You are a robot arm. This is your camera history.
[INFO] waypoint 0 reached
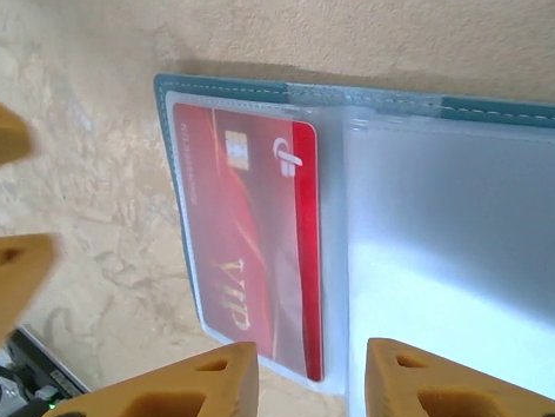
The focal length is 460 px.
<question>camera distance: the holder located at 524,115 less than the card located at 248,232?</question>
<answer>Yes</answer>
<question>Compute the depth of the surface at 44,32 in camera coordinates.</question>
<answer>206 millimetres</answer>
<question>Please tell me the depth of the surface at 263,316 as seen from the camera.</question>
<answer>154 millimetres</answer>
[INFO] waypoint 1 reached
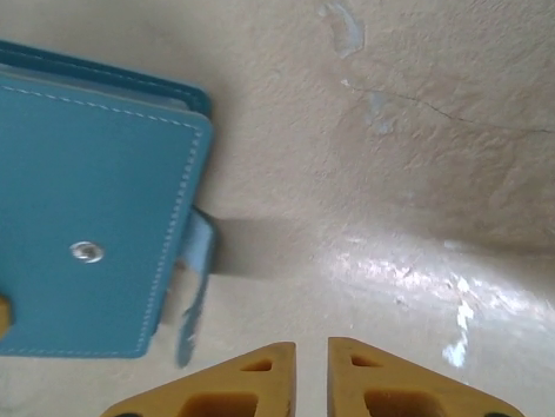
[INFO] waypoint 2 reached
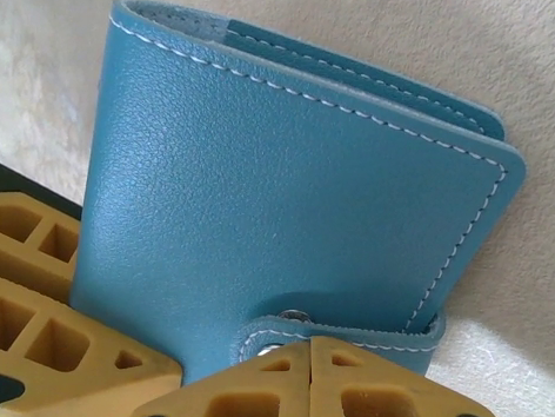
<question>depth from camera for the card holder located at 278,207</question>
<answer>83 millimetres</answer>
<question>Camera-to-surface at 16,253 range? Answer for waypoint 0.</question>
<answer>132 millimetres</answer>
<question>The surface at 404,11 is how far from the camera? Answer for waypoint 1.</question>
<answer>102 millimetres</answer>
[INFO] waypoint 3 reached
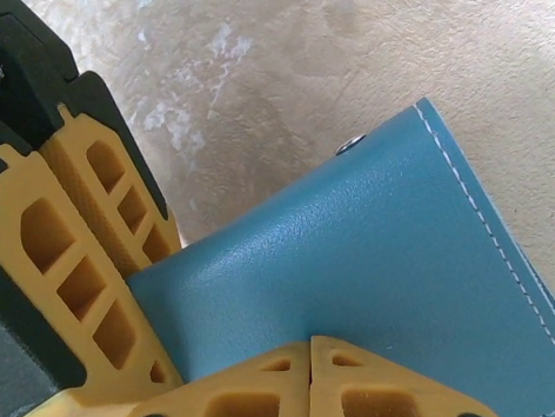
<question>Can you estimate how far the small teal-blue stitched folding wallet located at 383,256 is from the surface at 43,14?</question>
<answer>186 millimetres</answer>
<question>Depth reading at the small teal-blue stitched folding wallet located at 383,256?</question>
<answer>81 millimetres</answer>
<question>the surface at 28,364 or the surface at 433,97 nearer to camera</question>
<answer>The surface at 28,364</answer>
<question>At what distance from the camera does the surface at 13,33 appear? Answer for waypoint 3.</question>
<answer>87 millimetres</answer>
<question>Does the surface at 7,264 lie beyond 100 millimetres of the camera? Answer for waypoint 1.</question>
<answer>Yes</answer>
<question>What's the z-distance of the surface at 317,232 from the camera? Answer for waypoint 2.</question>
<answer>84 millimetres</answer>
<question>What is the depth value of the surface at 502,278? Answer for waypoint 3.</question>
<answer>79 millimetres</answer>
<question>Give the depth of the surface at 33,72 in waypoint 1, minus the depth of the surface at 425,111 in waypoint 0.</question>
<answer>23 millimetres</answer>
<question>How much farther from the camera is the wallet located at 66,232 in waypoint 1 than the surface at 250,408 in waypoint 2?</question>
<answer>63 millimetres</answer>
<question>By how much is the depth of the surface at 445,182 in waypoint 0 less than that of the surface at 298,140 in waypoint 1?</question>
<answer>26 millimetres</answer>
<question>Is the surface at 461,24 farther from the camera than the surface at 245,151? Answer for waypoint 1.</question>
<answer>No</answer>
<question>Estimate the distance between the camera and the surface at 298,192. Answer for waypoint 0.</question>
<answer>124 millimetres</answer>
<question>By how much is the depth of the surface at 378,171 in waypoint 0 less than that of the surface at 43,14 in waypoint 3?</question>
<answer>84 millimetres</answer>
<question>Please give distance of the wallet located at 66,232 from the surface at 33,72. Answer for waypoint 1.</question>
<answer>45 millimetres</answer>
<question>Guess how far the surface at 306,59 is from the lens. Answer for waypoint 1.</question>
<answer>120 millimetres</answer>
